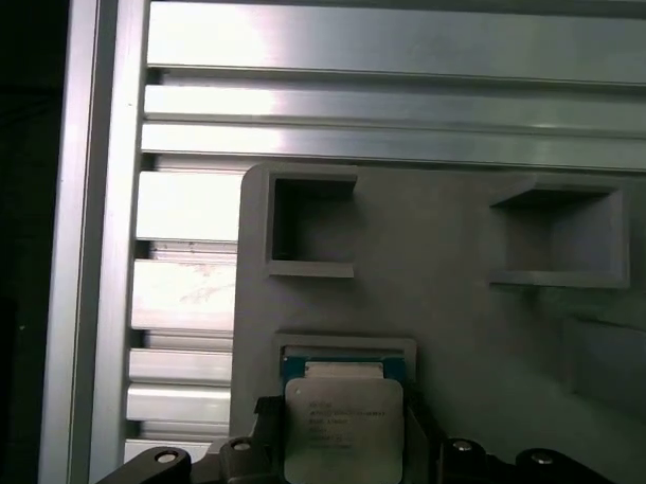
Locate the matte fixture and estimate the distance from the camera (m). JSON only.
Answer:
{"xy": [458, 340], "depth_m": 0.179}

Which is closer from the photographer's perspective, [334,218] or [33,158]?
[334,218]

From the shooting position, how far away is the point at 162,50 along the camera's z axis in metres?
0.194

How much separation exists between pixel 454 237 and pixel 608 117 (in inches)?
3.69

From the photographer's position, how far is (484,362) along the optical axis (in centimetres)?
17.9

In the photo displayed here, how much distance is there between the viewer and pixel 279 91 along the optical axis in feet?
0.636

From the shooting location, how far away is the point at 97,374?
18.4 cm

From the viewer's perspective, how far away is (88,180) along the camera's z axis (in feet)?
0.621

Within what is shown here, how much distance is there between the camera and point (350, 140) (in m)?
0.192

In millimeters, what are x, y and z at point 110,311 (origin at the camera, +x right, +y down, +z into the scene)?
(-95, 31, 186)

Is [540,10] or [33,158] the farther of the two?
[33,158]

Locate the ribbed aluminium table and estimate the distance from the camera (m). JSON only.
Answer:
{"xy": [405, 41], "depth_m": 0.195}

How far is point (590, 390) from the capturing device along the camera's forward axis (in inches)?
6.50

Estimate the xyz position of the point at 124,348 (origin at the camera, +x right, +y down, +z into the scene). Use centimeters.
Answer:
(-8.9, 4.8, 18.5)

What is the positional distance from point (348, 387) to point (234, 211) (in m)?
0.091

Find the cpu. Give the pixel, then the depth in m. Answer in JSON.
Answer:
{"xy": [342, 430], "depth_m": 0.145}

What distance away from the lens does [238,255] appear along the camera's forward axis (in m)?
0.182

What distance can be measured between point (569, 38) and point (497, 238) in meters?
0.102

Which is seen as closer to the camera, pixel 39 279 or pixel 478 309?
pixel 478 309

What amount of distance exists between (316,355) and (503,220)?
0.099 m
